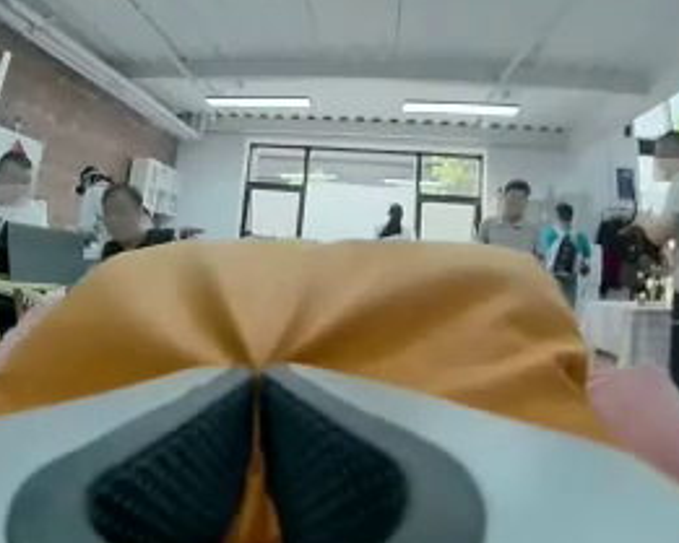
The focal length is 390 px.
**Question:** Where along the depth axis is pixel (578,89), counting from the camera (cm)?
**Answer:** about 370.2 cm

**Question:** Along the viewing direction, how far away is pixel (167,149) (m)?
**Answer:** about 5.511 m

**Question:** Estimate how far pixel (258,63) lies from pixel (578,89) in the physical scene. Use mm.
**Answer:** about 3513 mm

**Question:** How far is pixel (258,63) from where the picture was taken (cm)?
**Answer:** about 382.2 cm

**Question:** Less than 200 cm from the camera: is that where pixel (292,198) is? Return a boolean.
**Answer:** false

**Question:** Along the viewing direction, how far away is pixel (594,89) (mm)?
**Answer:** about 3692 mm

